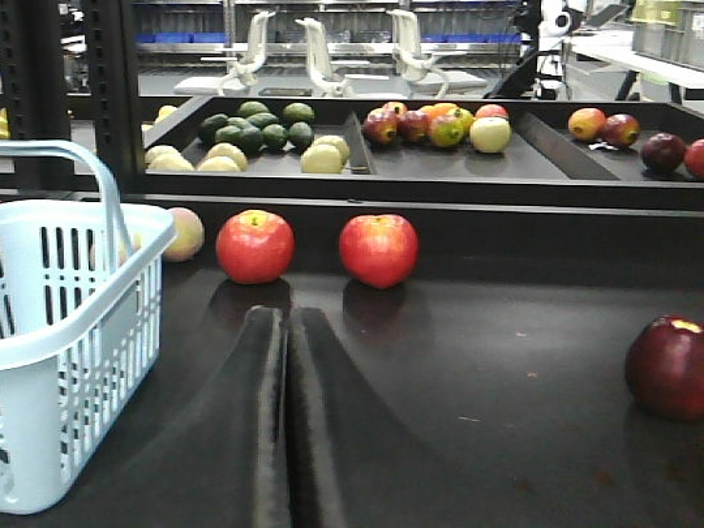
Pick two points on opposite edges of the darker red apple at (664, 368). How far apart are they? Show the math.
Physical size: about 8.4 cm
Endpoints: (664, 316), (664, 416)
Size in the image = 416 - 316 = 100 px
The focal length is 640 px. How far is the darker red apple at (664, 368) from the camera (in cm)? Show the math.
Depth = focal length * physical size / size in the image = 640 * 8.4 / 100 = 53.8 cm
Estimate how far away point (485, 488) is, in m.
0.487
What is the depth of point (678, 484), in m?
0.488
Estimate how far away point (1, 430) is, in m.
0.426
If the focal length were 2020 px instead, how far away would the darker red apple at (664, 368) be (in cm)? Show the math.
Depth = focal length * physical size / size in the image = 2020 * 8.4 / 100 = 169.7 cm
